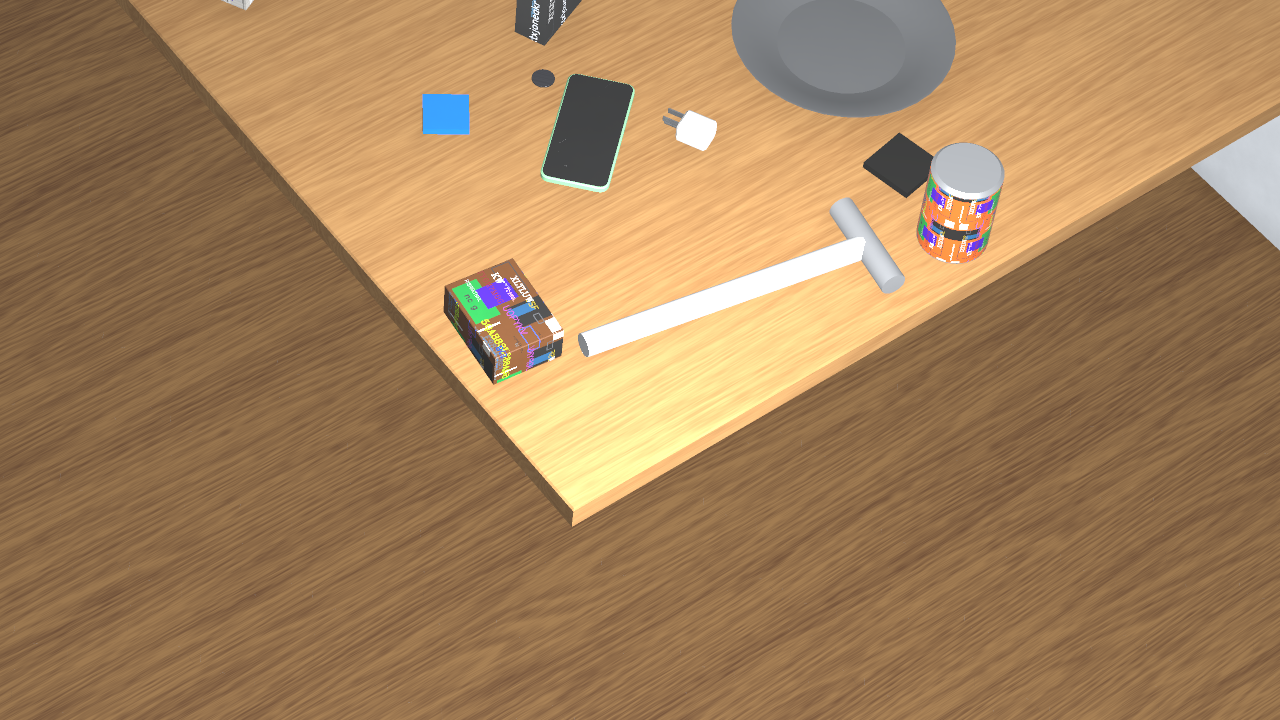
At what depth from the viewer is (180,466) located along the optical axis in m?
4.196

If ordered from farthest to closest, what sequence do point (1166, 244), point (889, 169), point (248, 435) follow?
point (1166, 244) > point (248, 435) > point (889, 169)

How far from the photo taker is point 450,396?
14.095 feet

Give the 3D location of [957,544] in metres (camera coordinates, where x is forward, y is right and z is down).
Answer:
(4.214, 0.410, 0.238)

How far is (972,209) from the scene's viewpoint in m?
3.237

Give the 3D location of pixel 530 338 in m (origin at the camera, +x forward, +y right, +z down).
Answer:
(3.157, -0.106, -0.021)

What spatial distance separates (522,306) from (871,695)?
108.1 cm

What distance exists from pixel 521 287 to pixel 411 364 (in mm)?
1147

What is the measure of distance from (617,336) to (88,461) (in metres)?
1.220

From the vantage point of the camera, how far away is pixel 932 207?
326.1cm

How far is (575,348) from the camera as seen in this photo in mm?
3208

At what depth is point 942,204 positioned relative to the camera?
10.643ft

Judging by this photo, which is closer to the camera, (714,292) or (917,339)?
(714,292)

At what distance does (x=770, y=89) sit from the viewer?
340.3cm

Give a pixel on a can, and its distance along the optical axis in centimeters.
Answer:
[960,202], 322.9 centimeters

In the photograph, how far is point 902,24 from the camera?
3498 mm

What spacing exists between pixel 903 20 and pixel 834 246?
34.5 cm

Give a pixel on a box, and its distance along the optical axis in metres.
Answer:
[503, 321], 3.167 metres

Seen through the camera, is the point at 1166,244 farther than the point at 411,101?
Yes
